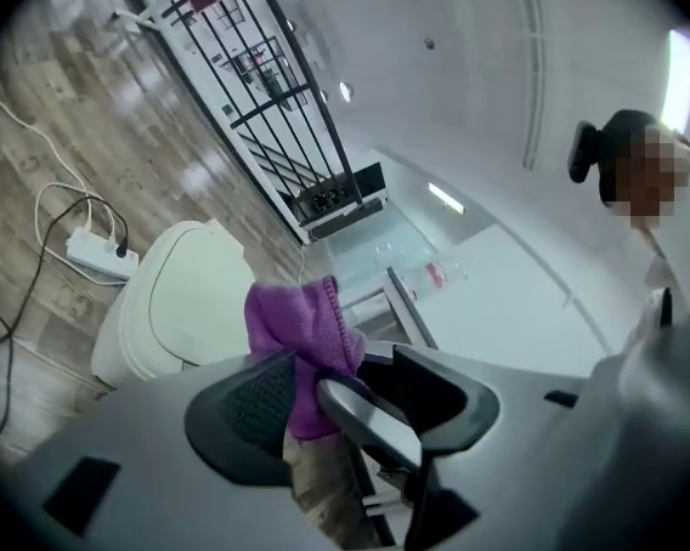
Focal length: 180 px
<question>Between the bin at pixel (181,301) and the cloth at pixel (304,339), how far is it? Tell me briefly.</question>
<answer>Around 0.20 meters, point to point.</answer>
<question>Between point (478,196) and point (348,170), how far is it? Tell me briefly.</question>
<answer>Around 1.61 meters, point to point.</answer>
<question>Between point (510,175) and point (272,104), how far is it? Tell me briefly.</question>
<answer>Around 2.99 meters, point to point.</answer>
